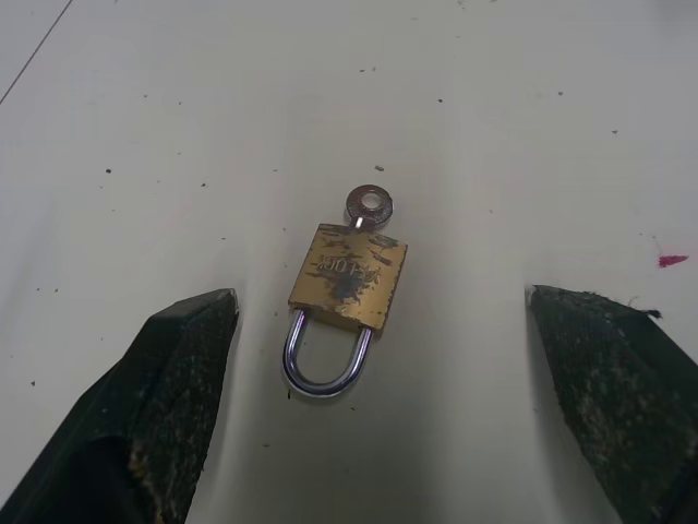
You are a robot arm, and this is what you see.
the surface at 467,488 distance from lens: 3.4 inches
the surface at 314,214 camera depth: 4.7 inches
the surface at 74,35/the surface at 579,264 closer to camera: the surface at 579,264
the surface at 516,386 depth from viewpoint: 3.7 inches
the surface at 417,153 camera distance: 4.9 inches
